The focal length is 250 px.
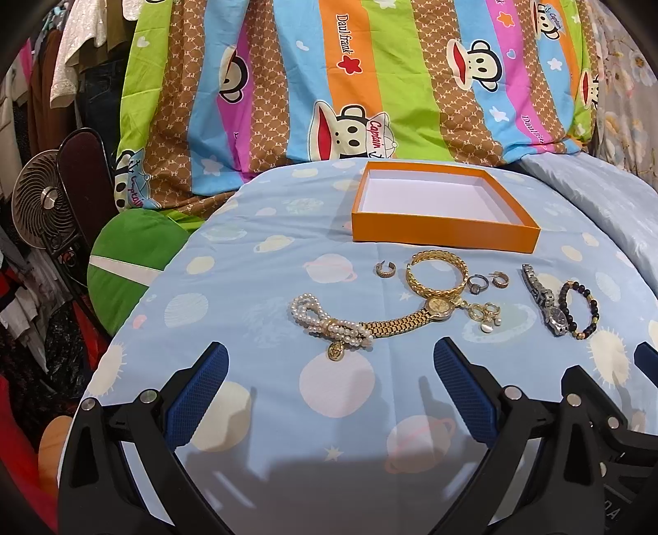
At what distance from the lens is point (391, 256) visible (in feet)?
0.774

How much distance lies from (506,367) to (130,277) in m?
0.574

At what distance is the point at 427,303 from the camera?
0.182 metres

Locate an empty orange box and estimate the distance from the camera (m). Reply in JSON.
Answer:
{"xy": [444, 235], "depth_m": 0.229}

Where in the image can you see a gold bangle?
[437,274]

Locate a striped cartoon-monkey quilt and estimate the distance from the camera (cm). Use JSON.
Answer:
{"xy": [350, 82], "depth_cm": 51.5}

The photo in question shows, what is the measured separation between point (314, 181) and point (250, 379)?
0.338 metres

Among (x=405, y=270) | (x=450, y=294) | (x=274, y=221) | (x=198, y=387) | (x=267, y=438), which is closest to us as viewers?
(x=198, y=387)

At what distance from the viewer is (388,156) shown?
0.543 m

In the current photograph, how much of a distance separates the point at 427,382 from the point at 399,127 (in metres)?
0.594

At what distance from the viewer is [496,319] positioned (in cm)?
16.0

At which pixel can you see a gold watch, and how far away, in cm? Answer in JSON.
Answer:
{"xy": [412, 319], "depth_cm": 17.5}

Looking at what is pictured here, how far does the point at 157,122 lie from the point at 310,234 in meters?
0.524

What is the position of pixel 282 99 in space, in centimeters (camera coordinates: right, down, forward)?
(-12.2, -44.5, 55.6)

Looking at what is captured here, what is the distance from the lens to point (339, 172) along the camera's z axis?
449 millimetres

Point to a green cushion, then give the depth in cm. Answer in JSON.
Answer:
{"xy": [132, 258], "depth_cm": 39.0}

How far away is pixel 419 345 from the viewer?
0.522 ft

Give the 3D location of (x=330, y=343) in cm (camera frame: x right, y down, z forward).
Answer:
(0.1, 5.2, 17.0)

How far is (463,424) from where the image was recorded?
0.110 m

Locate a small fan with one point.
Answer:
[41, 205]

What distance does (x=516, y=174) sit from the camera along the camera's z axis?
435 millimetres

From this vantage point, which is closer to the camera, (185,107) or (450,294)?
(450,294)

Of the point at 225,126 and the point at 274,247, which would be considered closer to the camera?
the point at 274,247
